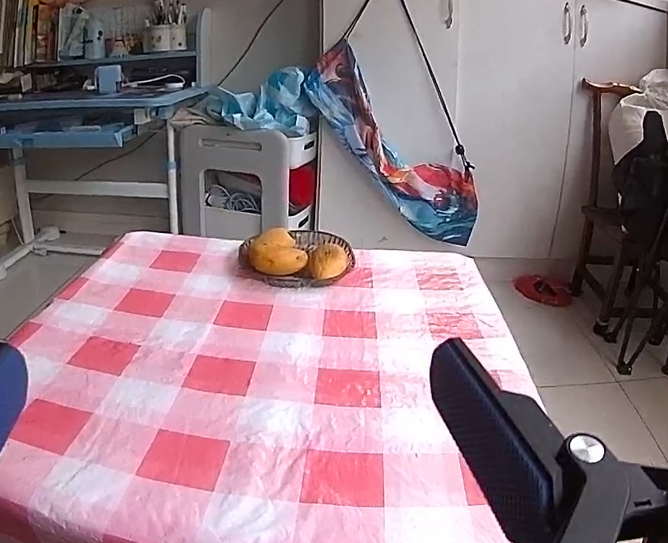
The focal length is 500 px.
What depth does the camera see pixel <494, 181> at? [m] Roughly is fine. 1.5 m
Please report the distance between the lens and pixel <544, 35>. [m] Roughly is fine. 1.3 m
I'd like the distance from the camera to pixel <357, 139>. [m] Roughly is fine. 1.4 m
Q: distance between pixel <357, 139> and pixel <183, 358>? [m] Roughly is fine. 1.0 m
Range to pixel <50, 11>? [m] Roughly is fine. 1.3 m
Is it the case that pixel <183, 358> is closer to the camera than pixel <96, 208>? Yes
